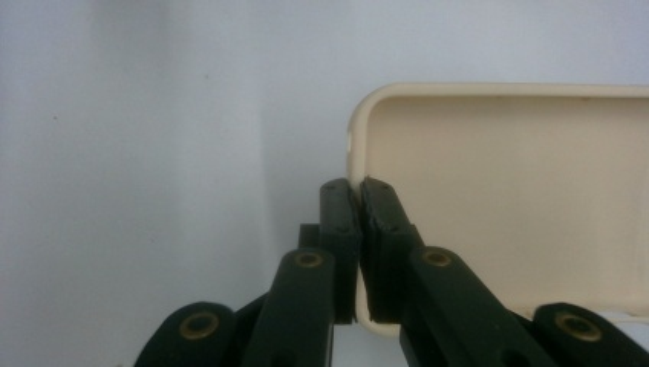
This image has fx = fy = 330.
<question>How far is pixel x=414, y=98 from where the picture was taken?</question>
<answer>0.099 m</answer>
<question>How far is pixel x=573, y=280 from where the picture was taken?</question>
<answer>0.124 m</answer>
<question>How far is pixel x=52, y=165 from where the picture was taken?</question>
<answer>0.139 m</answer>
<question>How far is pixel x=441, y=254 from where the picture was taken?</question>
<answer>0.071 m</answer>
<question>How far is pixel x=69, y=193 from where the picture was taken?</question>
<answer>0.138 m</answer>
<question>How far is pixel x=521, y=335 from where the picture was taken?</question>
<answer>0.050 m</answer>
